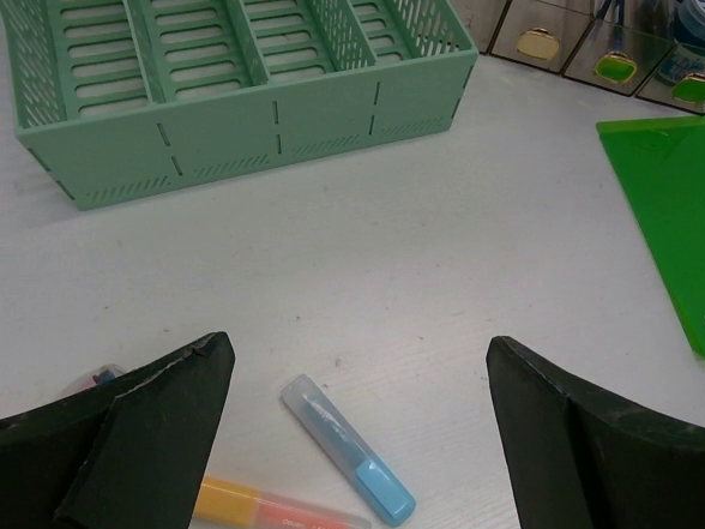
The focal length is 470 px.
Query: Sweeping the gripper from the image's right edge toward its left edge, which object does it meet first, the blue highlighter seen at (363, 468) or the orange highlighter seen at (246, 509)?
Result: the blue highlighter
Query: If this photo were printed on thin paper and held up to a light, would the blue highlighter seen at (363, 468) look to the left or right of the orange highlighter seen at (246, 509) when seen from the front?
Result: right
